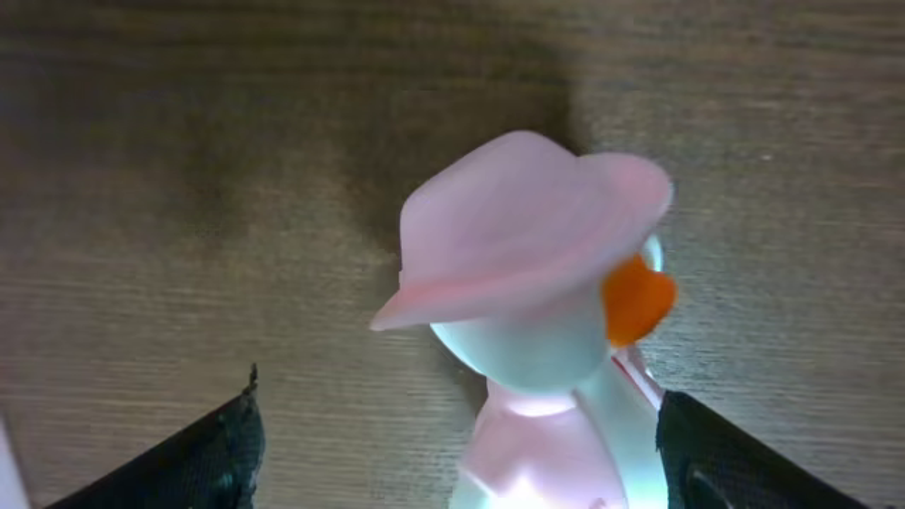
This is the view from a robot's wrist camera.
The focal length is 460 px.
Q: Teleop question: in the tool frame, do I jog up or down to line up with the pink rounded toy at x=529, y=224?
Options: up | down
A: up
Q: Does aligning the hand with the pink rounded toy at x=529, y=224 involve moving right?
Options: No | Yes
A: Yes
